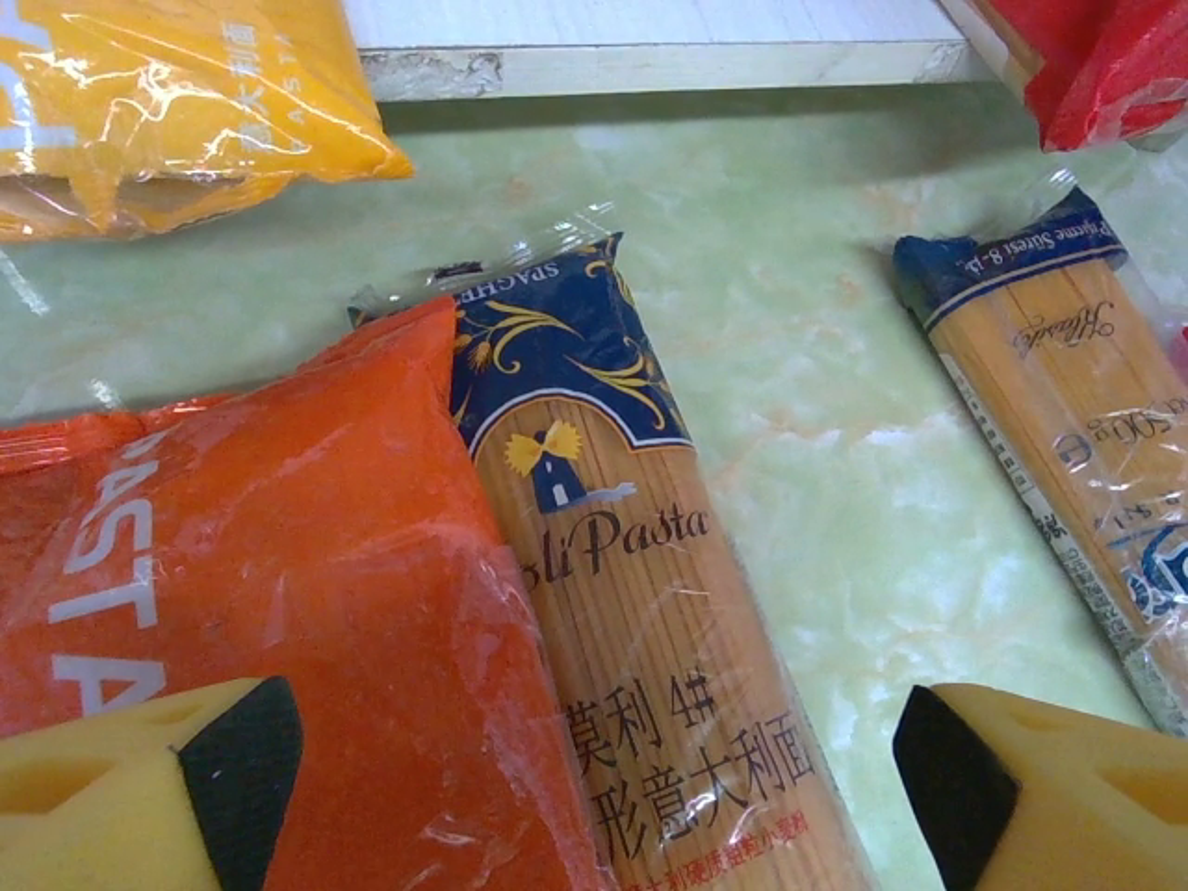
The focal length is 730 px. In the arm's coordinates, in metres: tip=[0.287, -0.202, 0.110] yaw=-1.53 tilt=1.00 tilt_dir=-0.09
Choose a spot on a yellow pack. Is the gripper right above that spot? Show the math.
Yellow pack: pixel (158, 116)
Going straight down, the gripper lands at: (553, 717)
Offset right in the image ≈ -0.079 m
Offset up in the image ≈ 0.090 m
Image right, in the arm's axes = (cos(yaw), sin(yaw)) = (cos(-1.53), sin(-1.53)) = (0.041, -0.999)
Image up, in the arm's axes = (-sin(yaw), cos(yaw)) = (0.999, 0.041)
Move = offset right * image right + offset up * image up = -0.079 * (0.041, -0.999) + 0.090 * (0.999, 0.041) = (0.087, 0.083) m
Target = tip + move = (0.287, -0.202) + (0.087, 0.083) = (0.374, -0.119) m
Length of the move = sqrt(0.087^2 + 0.083^2) = 0.120 m
Lined up (within 0.02 m)? 0.120 >= 0.02, so no
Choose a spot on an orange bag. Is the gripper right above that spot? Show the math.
Orange bag: pixel (294, 528)
Going straight down, the gripper lands at: (553, 717)
Offset right in the image ≈ -0.051 m
Offset up in the image ≈ 0.029 m
Image right, in the arm's axes = (cos(yaw), sin(yaw)) = (cos(-1.53), sin(-1.53)) = (0.041, -0.999)
Image up, in the arm's axes = (-sin(yaw), cos(yaw)) = (0.999, 0.041)
Move = offset right * image right + offset up * image up = -0.051 * (0.041, -0.999) + 0.029 * (0.999, 0.041) = (0.027, 0.052) m
Target = tip + move = (0.287, -0.202) + (0.027, 0.052) = (0.314, -0.150) m
Length of the move = sqrt(0.027^2 + 0.052^2) = 0.059 m
Lined up (within 0.02 m)? 0.059 >= 0.02, so no
